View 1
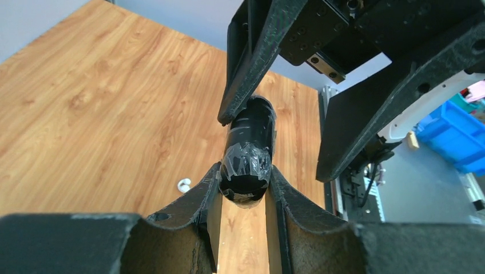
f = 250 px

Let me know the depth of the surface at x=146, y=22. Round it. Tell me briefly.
69cm or so.
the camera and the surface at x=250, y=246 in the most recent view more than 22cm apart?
yes
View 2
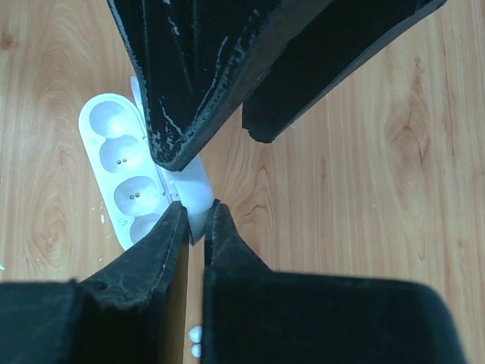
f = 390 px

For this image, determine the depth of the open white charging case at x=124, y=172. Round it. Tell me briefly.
I'd estimate 15cm.
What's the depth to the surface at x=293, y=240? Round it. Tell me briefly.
42cm, roughly.
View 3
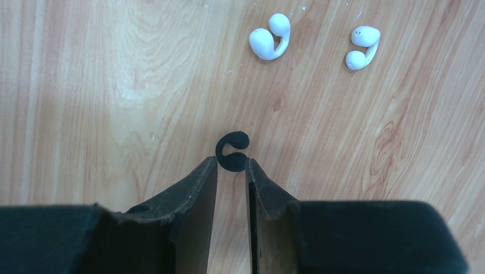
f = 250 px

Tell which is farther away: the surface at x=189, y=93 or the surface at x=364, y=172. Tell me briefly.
The surface at x=364, y=172.
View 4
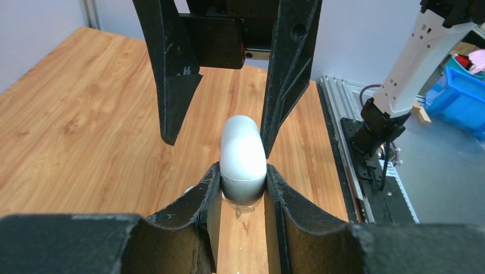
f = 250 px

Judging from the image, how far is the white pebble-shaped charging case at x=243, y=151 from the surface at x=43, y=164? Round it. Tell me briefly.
Just about 44cm.
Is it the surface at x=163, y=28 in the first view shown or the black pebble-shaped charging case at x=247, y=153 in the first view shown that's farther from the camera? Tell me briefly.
The surface at x=163, y=28 in the first view shown lies farther out.
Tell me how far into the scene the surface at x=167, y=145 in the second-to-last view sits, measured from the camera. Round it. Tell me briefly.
The depth is 16cm.
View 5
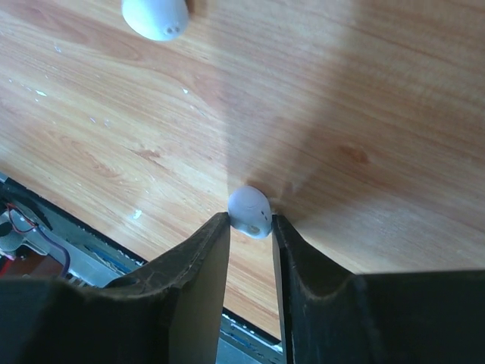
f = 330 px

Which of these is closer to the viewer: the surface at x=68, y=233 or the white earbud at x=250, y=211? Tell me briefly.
The white earbud at x=250, y=211, by the look of it.
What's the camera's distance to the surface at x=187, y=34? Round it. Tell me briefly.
10cm.
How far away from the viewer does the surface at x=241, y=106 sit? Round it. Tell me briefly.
Its depth is about 11cm.
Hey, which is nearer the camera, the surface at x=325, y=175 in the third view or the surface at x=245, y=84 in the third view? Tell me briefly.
The surface at x=245, y=84 in the third view is closest.
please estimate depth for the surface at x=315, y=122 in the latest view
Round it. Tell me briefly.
The surface at x=315, y=122 in the latest view sits about 10cm away.
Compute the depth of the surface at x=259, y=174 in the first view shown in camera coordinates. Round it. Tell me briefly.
Looks like 11cm.
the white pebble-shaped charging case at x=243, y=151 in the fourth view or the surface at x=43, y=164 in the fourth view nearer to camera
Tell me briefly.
The closer one is the white pebble-shaped charging case at x=243, y=151 in the fourth view.
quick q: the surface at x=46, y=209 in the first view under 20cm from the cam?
no
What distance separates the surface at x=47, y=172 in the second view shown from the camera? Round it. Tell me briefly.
Somewhere near 36cm.
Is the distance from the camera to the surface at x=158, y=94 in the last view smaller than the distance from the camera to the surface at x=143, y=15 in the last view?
no
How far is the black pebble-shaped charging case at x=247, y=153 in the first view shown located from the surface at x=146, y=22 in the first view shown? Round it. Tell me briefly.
Estimated: 73cm.
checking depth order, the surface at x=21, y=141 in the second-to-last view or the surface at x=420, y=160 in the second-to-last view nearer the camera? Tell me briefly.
The surface at x=21, y=141 in the second-to-last view, I think.
